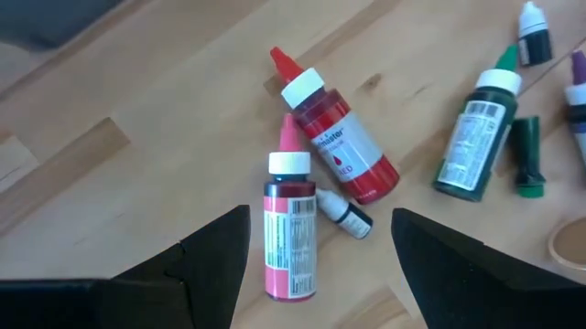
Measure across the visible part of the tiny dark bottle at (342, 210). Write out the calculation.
Physical size ≈ 1.8 cm
Edges: (334, 222), (349, 201)
Apparent size = √((349 - 334)² + (222 - 201)²) = 26 px
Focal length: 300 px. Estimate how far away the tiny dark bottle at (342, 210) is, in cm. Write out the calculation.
Depth = focal length × physical size / apparent size = 300 × 1.8 / 26 = 20.8 cm
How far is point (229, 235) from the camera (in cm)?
8.1
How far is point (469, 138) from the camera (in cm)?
20.6
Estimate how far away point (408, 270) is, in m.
0.094
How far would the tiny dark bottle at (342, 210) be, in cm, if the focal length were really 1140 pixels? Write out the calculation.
Depth = focal length × physical size / apparent size = 1140 × 1.8 / 26 = 78.9 cm
